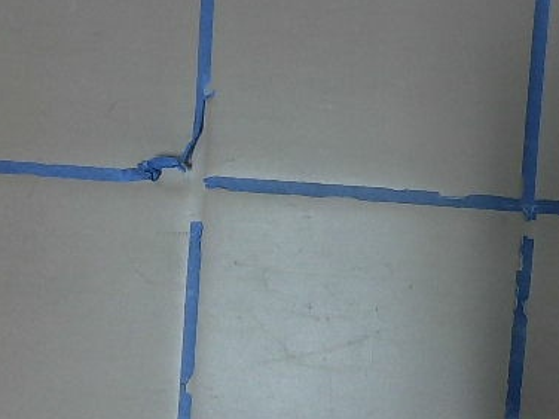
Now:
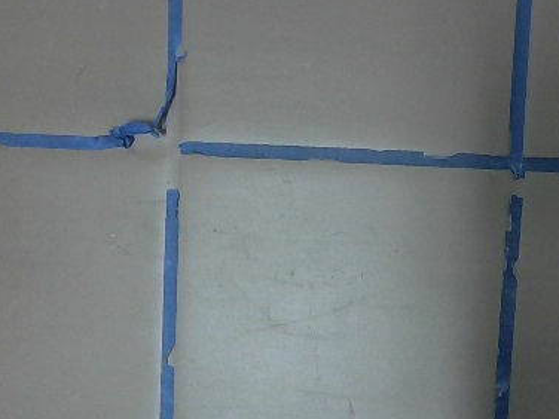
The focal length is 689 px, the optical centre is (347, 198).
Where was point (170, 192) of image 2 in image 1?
[193, 224]
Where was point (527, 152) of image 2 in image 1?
[538, 195]
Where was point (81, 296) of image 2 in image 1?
[103, 322]
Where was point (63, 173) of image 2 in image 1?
[91, 203]
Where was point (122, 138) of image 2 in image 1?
[150, 172]
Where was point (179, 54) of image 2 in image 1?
[206, 92]
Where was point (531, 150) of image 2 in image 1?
[543, 193]
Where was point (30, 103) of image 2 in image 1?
[62, 135]
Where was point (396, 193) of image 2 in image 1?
[411, 231]
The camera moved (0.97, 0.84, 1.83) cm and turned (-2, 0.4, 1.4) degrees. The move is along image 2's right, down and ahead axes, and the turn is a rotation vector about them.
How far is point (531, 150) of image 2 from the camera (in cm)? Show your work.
Same point in image 1: (543, 193)
Lens distortion: small
Corrected for the turn = (543, 193) rotated by (2, -0.4, -1.4) degrees = (538, 164)
Disparity in y = 164 - 150 = 14 px
Pixels from centre = 164 - 198 = -34 px
Depth = (focal length · move down - pixels from centre · move ahead) / disparity = (689 · 0.84 - (-34) · 1.83) / 14 = (578.76 - (-62.22)) / 14 = 640.98 / 14 = 45.8 cm
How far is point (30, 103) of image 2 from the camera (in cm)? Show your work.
Same point in image 1: (62, 135)
Lens distortion: small
Corrected for the turn = (62, 135) rotated by (2, -0.4, -1.4) degrees = (54, 118)
Disparity in x = 54 - 30 = 24 px
Pixels from centre = 54 - 347 = -293 px
Depth = (focal length · move right - pixels from centre · move ahead) / disparity = (689 · 0.97 - (-293) · 1.83) / 24 = (668.33 - (-536.19)) / 24 = 1204.52 / 24 = 50.2 cm
